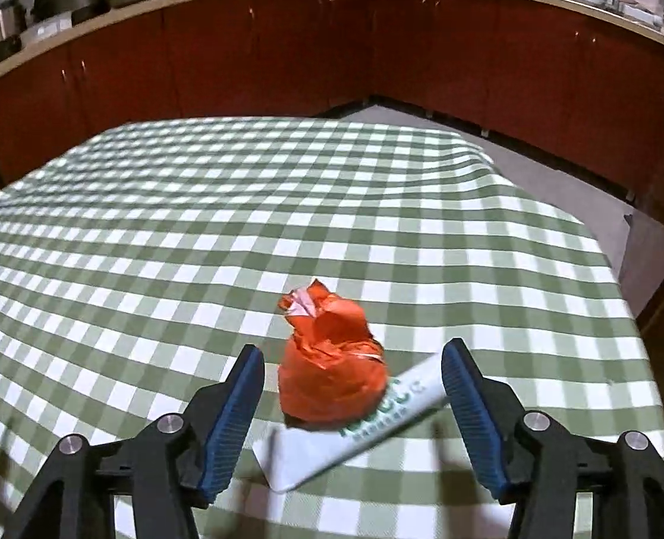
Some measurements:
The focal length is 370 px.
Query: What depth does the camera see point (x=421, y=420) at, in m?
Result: 0.139 metres
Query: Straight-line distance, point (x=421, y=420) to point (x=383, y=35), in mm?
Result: 1918 millimetres
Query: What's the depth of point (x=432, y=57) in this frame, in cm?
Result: 148.4 centimetres
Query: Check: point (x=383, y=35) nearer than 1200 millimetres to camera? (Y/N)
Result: N
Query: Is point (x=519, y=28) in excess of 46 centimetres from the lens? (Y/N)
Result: Y
